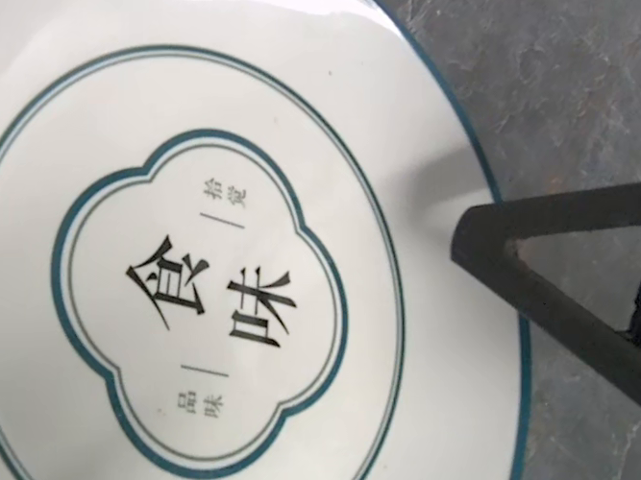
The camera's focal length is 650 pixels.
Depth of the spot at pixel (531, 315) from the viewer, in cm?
18.6 cm
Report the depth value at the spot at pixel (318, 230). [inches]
7.7 in
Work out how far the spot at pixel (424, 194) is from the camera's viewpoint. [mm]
221 mm
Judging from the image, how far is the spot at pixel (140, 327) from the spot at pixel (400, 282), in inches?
3.5 in
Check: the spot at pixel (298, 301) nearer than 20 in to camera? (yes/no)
Yes
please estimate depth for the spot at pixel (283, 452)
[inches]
6.8 in
